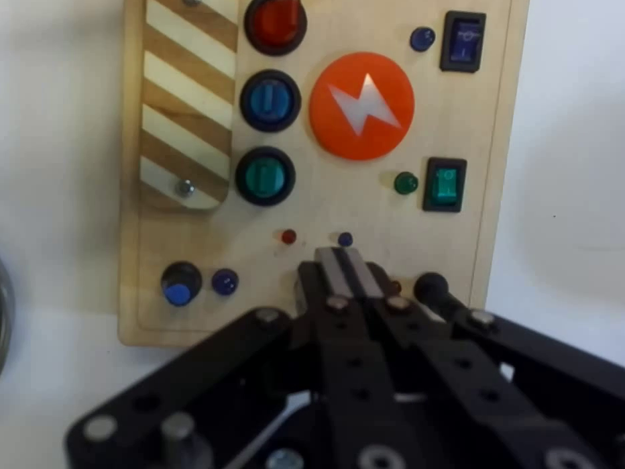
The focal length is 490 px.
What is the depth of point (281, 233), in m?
0.19
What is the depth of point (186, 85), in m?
0.17
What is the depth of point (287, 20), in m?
0.17
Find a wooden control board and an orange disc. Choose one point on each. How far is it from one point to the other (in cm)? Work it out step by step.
Wooden control board: at (193, 60), depth ≈ 17.3 cm
Orange disc: at (363, 97), depth ≈ 18.2 cm
Offset in the image plane ≈ 6.3 cm
Depth offset = 18.2 - 17.3 = 0.9 cm
Distance = √(offset in the image plane² + depth offset²) = √(6.3² + 0.9²) = 6.4 cm
